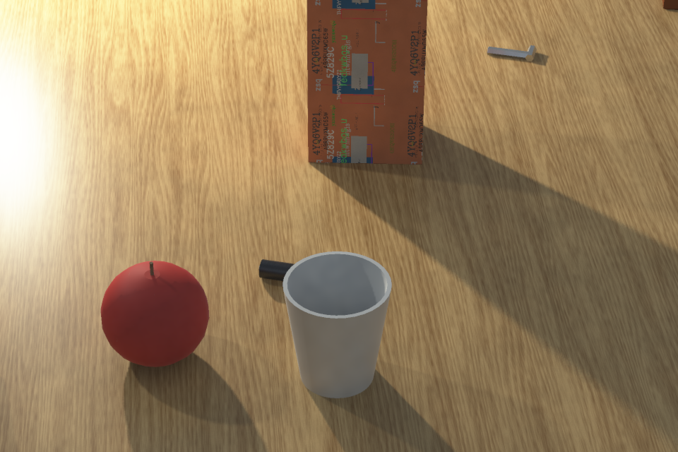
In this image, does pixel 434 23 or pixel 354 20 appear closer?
pixel 354 20

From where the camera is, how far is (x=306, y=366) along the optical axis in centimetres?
125.1

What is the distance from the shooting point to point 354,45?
56.26 inches

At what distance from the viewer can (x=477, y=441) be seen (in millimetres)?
1225

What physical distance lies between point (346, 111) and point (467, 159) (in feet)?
0.369

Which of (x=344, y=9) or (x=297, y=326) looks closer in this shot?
(x=297, y=326)

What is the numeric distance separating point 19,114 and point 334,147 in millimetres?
281

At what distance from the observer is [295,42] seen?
5.429 ft

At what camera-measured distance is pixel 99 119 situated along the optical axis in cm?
155.0

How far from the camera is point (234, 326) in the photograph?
1324mm

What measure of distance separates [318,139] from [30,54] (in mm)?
316

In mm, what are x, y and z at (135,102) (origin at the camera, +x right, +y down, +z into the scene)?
(-177, -108, 1572)

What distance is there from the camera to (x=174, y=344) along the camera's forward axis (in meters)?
1.251

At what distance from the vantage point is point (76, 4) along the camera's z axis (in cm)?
171.1

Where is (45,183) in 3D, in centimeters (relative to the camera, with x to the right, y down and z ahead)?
(-23.9, -3.5, 147.2)

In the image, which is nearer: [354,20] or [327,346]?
[327,346]

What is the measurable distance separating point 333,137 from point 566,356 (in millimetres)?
298

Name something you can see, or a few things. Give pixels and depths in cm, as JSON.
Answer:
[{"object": "hex key", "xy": [513, 53], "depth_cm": 163.0}]
